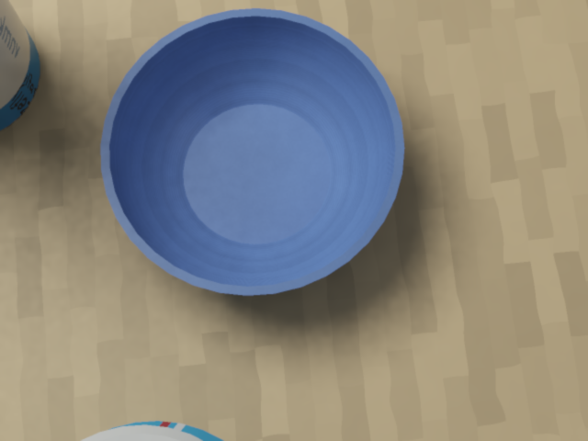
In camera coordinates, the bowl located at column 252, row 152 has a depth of 38.7 cm.
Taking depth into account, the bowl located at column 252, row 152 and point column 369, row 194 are 4.9 cm apart.
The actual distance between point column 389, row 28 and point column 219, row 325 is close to 13.0 cm.
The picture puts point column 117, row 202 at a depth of 35.3 cm.
